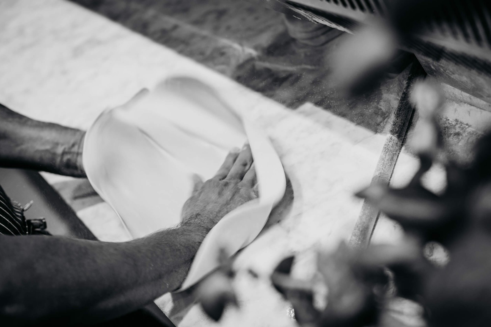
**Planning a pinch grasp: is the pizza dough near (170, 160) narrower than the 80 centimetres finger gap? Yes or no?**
Yes.

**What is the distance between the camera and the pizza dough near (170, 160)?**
Roughly 40.8 inches from the viewpoint.

